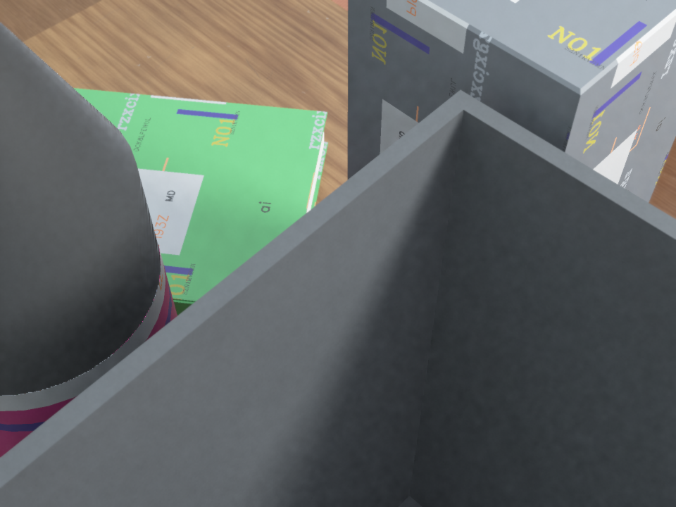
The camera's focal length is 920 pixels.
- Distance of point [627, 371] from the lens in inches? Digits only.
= 8.6
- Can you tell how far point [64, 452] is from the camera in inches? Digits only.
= 6.2
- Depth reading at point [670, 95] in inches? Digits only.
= 9.7
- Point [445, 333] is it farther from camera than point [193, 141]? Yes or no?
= no
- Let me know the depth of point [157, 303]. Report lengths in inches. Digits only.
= 10.3
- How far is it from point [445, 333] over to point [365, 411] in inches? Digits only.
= 1.3
